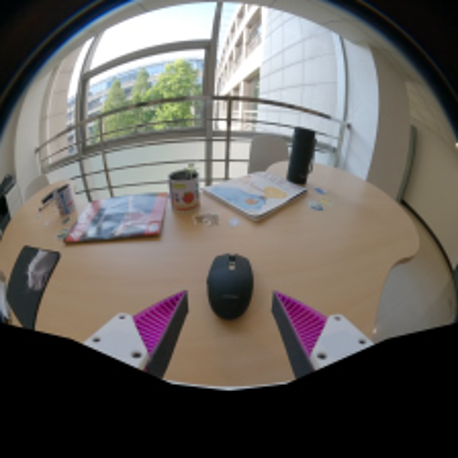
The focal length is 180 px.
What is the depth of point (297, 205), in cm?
47.7
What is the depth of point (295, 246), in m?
0.341
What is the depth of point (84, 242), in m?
0.309
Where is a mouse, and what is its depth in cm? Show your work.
Pixel: (230, 283)
Endpoints: (207, 286), (252, 286)
Apparent size = 252 - 207 = 45 px
Physical size: about 5.8 cm
Distance = focal length * physical size / apparent size = 180 * 5.8 / 45 = 23.2 cm
